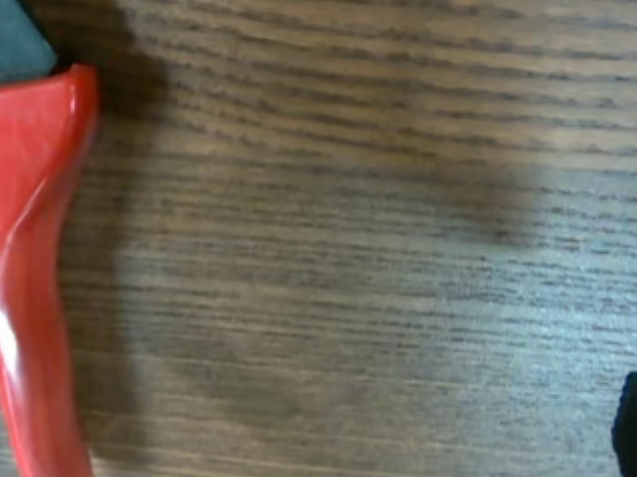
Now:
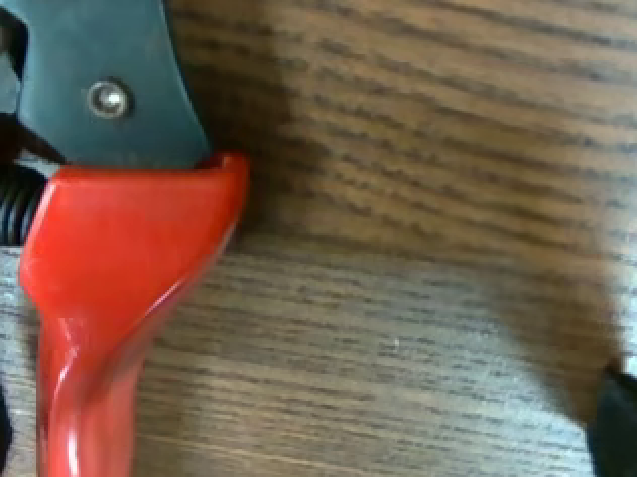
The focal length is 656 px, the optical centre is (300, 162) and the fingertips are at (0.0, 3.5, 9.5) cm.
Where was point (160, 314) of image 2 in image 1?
[47, 197]
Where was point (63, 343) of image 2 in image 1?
out of view
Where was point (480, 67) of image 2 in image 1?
[268, 1]
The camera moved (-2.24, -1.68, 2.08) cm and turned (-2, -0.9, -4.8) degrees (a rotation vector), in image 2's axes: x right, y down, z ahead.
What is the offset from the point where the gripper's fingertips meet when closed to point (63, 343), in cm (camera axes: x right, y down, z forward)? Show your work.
In image 1: out of view, so can't triangulate
Depth by eye ≈ 7.7 cm
Right of the camera = (x − centre x) × depth / focal length = (63 − 300) × 7.7 / 656 = -2.8 cm
Down from the camera = (y − centre y) × depth / focal length = (343 − 162) × 7.7 / 656 = 2.1 cm
Offset = (right, down, depth) − fingertips = (-2.8, 2.1, 7.7) − (0.0, 3.5, 9.5) = (-2.8, -1.4, -1.8) cm
Between the fingers? no
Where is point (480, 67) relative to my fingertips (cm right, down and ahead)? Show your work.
In image 1: (268, 1)
Lens distortion: small
Without the rotation = (268, 1) rotated by (2, 0.9, 4.8) degrees = (293, -25)
Shift in x = 293 − 480 = -187 px
Pixels from centre = 293 − 300 = -7 px
Depth = (focal length × move right − pixels from centre × move ahead) / shift = (656 × (-2.24) − (-7) × 2.08) / (-187) = (-1469.44 − (-14.56)) / (-187) = -1454.88 / (-187) = 7.8 cm
Right of the camera = (x − centre x) × depth / focal length = (480 − 300) × 7.8 / 656 = 2.1 cm
Down from the camera = (y − centre y) × depth / focal length = (67 − 162) × 7.8 / 656 = -1.1 cm
Offset = (right, down, depth) − fingertips = (2.1, -1.1, 7.8) − (0.0, 3.5, 9.5) = (2.1, -4.6, -1.7) cm
Between the fingers? no
